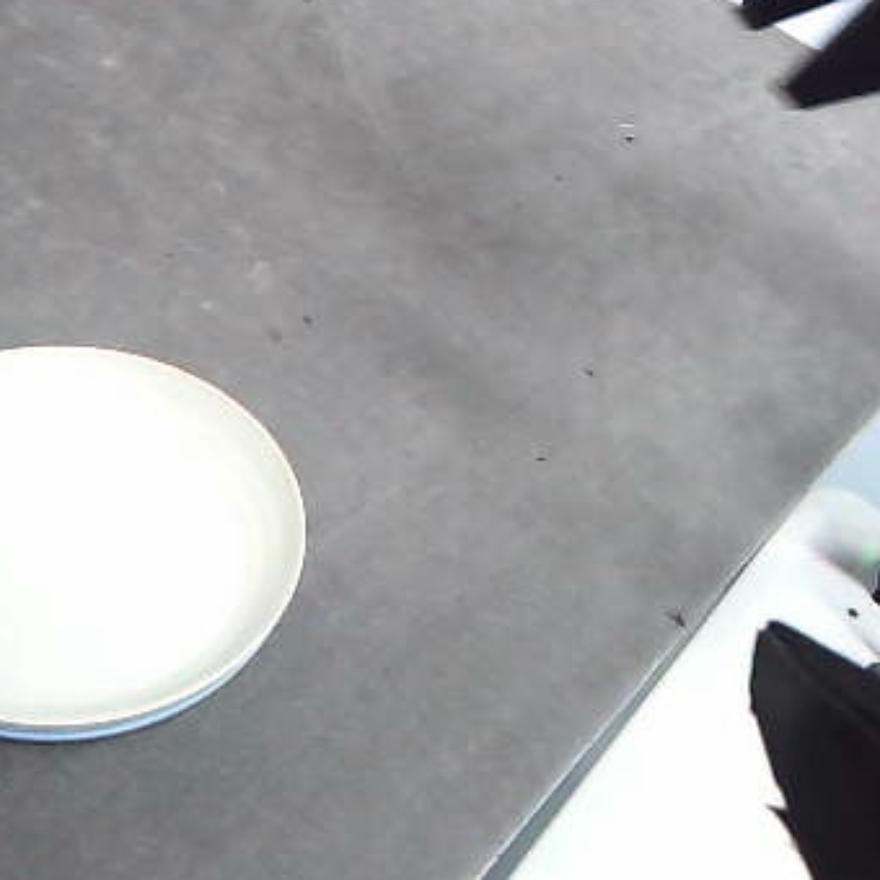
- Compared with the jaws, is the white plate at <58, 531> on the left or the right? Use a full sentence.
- From the hand's current position, the white plate at <58, 531> is to the left.
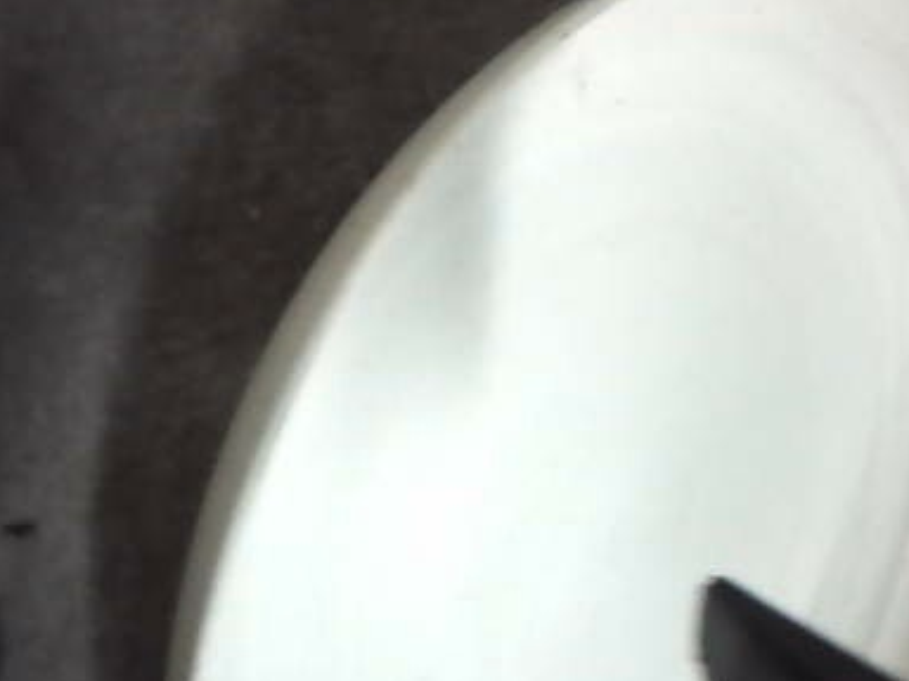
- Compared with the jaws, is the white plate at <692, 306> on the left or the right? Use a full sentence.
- From the hand's current position, the white plate at <692, 306> is to the right.
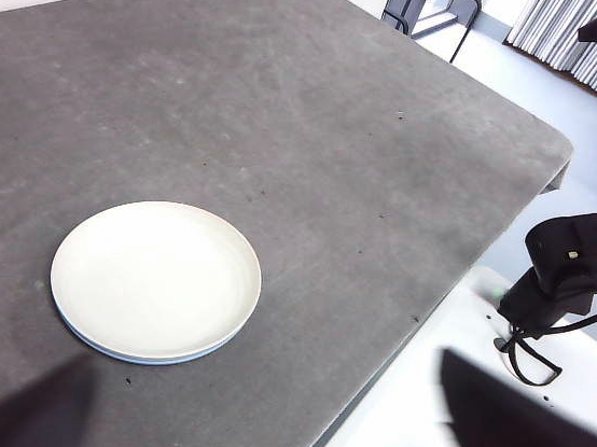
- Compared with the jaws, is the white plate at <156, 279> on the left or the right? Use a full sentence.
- From the hand's current position, the white plate at <156, 279> is to the left.
